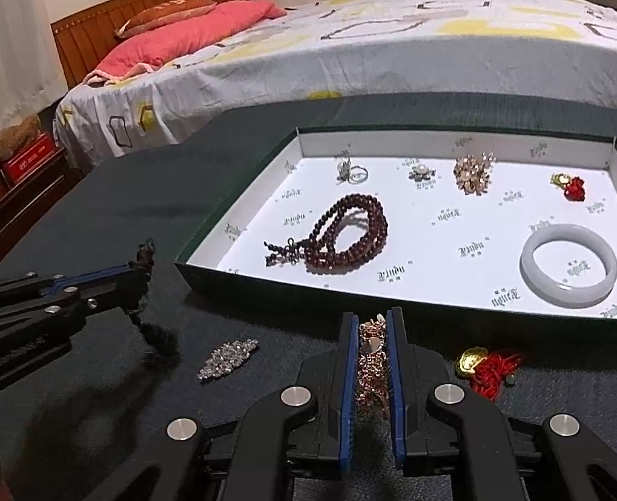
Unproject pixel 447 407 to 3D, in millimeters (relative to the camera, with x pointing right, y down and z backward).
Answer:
(28, 33, -69)

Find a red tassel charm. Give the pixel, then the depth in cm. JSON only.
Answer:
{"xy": [488, 363], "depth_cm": 16.8}

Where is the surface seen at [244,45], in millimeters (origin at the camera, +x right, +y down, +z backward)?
(-199, -560, -909)

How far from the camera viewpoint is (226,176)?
414 mm

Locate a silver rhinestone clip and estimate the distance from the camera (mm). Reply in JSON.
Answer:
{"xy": [226, 359], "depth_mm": 219}

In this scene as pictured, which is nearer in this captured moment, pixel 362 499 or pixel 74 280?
pixel 362 499

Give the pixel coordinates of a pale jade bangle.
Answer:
[567, 264]

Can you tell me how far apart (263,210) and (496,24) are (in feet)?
1.828

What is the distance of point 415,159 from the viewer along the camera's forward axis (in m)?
0.343

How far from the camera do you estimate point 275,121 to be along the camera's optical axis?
1.888 ft

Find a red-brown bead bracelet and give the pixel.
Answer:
(349, 234)

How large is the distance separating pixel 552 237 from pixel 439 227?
0.085 meters

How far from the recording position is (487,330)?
0.169 metres

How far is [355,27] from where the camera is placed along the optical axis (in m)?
0.749

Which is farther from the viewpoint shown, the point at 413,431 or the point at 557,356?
the point at 557,356

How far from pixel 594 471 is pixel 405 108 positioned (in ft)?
1.702

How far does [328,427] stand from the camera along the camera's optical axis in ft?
0.235

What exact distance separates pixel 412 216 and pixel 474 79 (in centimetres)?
35.7

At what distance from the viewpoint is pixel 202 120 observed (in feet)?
2.629

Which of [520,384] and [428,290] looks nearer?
[520,384]

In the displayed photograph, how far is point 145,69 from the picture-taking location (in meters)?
1.065
